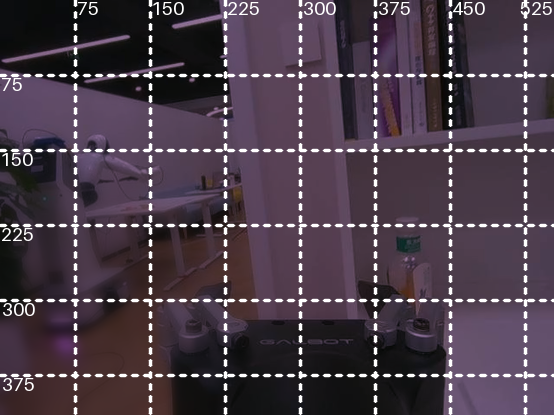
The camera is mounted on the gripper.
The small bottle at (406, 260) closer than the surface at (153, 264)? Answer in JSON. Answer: {"estimate": true}
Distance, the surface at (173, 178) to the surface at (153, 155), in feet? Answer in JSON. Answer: {"estimate_ft": 1.9}
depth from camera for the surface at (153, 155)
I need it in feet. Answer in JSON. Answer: {"estimate_ft": 17.9}
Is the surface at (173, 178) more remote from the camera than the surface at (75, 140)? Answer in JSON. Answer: {"estimate": true}
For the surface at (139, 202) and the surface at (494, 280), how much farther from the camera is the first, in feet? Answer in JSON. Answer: {"estimate_ft": 10.1}
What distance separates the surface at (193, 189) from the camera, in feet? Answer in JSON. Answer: {"estimate_ft": 18.3}
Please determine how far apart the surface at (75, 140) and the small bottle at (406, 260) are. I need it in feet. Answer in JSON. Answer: {"estimate_ft": 14.7}
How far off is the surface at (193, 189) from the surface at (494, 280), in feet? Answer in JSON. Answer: {"estimate_ft": 17.1}
